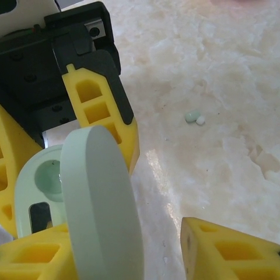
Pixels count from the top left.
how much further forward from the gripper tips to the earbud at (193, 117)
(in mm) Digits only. 242
